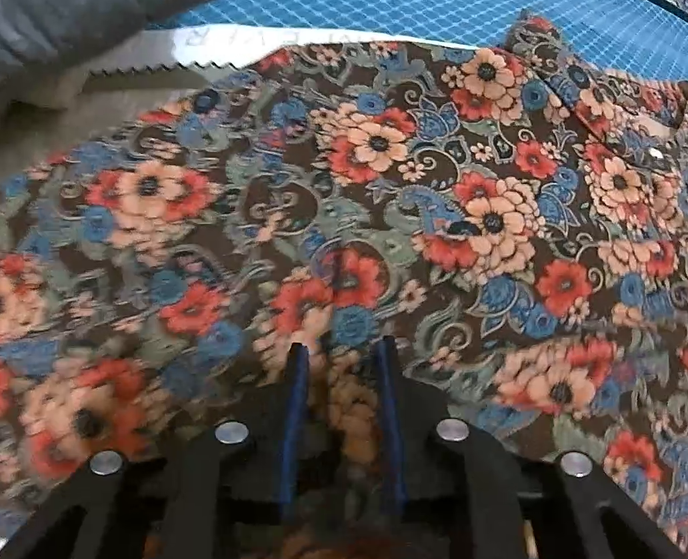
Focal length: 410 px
the surface at [658, 97] depth (from camera) - 214 millimetres
the surface at [253, 446] to the large floral shirt @ [404, 214] dist - 104 millimetres
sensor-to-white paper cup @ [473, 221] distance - no white paper cup visible
true distance the surface at [539, 491] to the surface at [335, 47] - 197 millimetres
